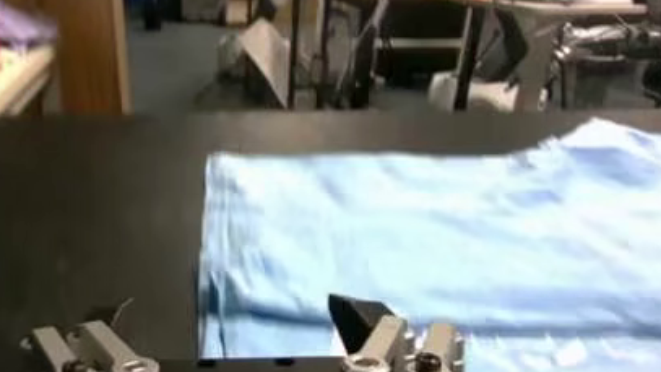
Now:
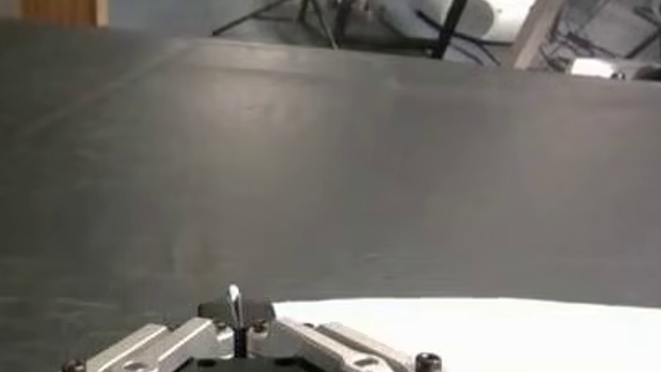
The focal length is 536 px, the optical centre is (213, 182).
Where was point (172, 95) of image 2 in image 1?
[163, 144]
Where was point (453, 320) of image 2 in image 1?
[339, 236]
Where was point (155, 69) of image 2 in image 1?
[152, 133]
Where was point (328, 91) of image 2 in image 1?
[276, 135]
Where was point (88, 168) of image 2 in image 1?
[104, 182]
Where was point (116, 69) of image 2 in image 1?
[125, 135]
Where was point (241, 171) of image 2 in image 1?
[205, 177]
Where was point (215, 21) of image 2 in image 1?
hidden
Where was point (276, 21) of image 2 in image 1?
hidden
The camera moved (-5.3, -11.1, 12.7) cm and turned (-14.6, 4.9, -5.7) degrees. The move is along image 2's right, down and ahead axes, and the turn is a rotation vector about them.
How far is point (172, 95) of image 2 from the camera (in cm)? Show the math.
In image 1: (163, 144)
Lens distortion: small
With the camera's turn undone = (163, 144) rotated by (14.6, -4.9, 5.7) degrees = (124, -8)
Shift in y = -8 - 95 = -103 px
Pixels from centre = -8 - 182 = -190 px
Depth = (focal length * move down - pixels from centre * move ahead) / shift = (536 * (-11.1) - (-190) * 12.7) / (-103) = (-5949.6 - (-2413)) / (-103) = -3536.6 / (-103) = 34.3 cm
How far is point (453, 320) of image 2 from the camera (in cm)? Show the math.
In image 1: (339, 236)
Lens distortion: small
With the camera's turn undone = (339, 236) rotated by (14.6, -4.9, 5.7) degrees = (293, 109)
Shift in y = 109 - 320 = -211 px
Pixels from centre = 109 - 182 = -73 px
Depth = (focal length * move down - pixels from centre * move ahead) / shift = (536 * (-11.1) - (-73) * 12.7) / (-211) = (-5949.6 - (-927.1)) / (-211) = -5022.5 / (-211) = 23.8 cm
